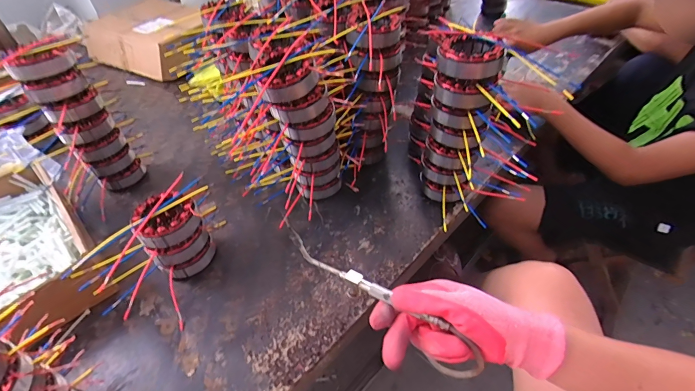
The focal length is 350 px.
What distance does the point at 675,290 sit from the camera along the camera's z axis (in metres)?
0.967

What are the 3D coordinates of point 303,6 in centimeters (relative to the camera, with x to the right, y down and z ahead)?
(-8.0, -34.2, 62.8)

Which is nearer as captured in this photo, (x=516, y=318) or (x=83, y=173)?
(x=516, y=318)

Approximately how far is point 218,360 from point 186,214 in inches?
7.86

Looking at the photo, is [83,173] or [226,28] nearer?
[226,28]

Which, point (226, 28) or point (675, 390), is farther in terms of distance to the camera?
point (226, 28)

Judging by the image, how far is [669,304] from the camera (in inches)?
38.65

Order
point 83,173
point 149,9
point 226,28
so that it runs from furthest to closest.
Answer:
point 149,9 → point 83,173 → point 226,28

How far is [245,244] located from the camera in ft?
1.920

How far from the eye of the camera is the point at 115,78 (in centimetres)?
102.7

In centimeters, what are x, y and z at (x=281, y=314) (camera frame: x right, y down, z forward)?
(-9.3, 16.9, 49.5)

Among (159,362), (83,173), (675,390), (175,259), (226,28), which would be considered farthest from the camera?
(83,173)

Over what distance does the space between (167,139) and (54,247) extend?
35.1 centimetres

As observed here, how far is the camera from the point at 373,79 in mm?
575

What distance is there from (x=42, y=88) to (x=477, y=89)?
0.656m

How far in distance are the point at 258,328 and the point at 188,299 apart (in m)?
0.121

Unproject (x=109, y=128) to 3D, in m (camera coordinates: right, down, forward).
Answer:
(-0.432, -0.122, 0.632)

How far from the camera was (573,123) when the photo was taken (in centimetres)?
67.5

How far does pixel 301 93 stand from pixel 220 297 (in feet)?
1.056

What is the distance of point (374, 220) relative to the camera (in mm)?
604

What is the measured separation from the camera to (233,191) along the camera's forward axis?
682mm

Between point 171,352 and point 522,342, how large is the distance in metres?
0.430

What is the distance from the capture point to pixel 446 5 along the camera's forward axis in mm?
1259
